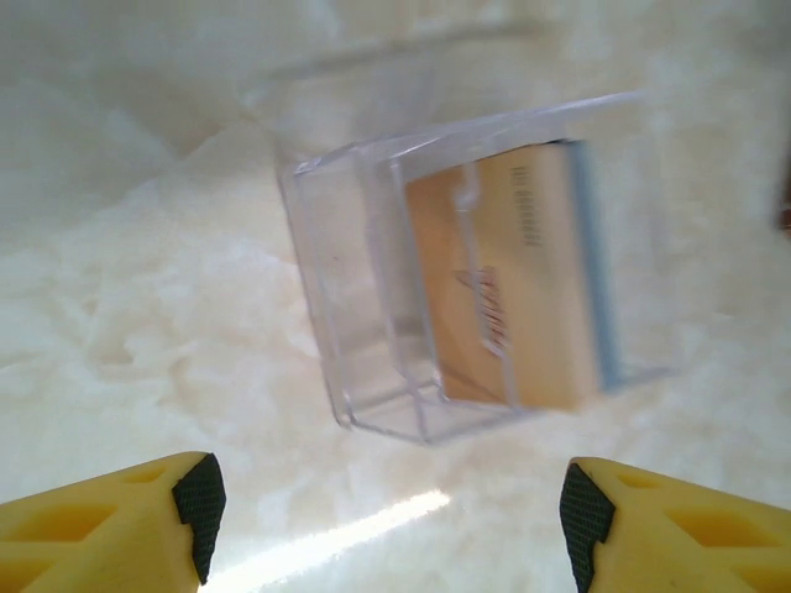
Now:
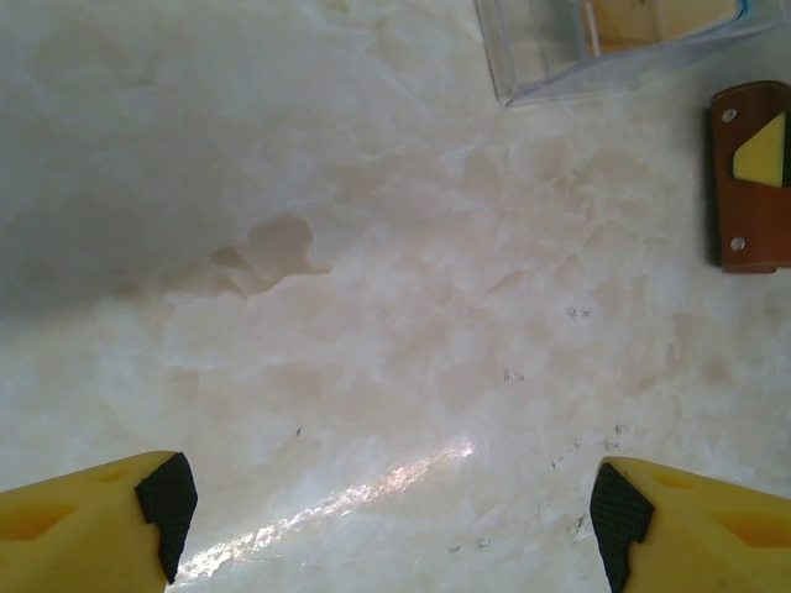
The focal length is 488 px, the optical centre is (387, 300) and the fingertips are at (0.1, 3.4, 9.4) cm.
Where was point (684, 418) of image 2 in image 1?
out of view
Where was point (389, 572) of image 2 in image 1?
out of view
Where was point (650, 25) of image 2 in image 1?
[501, 381]
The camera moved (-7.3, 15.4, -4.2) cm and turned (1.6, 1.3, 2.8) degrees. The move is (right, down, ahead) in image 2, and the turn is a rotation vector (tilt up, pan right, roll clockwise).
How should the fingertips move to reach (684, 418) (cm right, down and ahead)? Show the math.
In image 1: out of view, so can't triangulate
Depth ≈ 28.8 cm
Right of the camera ≈ 17.7 cm
Down from the camera ≈ 7.0 cm
Offset = (right, down, depth) - fingertips = (17.7, 7.0, 28.8) - (0.1, 3.4, 9.4) = (17.6, 3.6, 19.4) cm
Between the fingers? no
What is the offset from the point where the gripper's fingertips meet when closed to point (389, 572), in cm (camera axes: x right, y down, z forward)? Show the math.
In image 1: out of view, so can't triangulate
Depth ≈ 21.3 cm
Right of the camera = (x - centre x) * depth / focal length = (389 - 387) * 21.3 / 488 = 0.1 cm
Down from the camera = (y - centre y) * depth / focal length = (572 - 300) * 21.3 / 488 = 11.9 cm
Offset = (right, down, depth) - fingertips = (0.1, 11.9, 21.3) - (0.1, 3.4, 9.4) = (0.0, 8.5, 11.9) cm
Between the fingers? no
